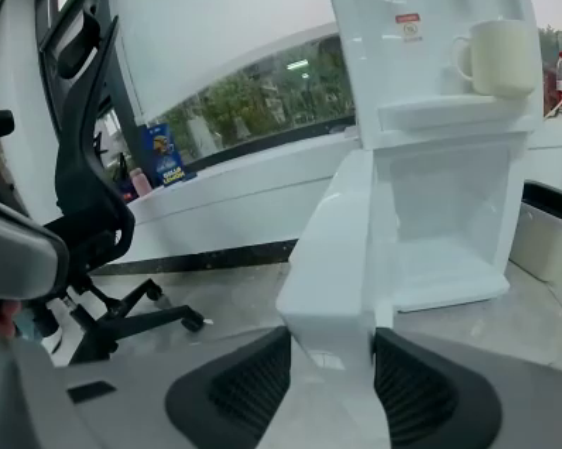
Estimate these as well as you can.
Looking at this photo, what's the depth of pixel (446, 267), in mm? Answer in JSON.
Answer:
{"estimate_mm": 414}
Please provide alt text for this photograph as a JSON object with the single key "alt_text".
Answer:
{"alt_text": "A gripper's two dark, ridged fingers closed around part of a white object in a room with windows and an office chair."}
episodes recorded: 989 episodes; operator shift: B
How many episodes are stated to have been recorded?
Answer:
989 episodes
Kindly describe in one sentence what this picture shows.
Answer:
The picture shows a wide-angle view from a gripper at a white appliance-like unit with a pale mug on its ledge, beside a windowed wall and an office chair.
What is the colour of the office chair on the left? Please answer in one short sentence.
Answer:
The office chair is black.
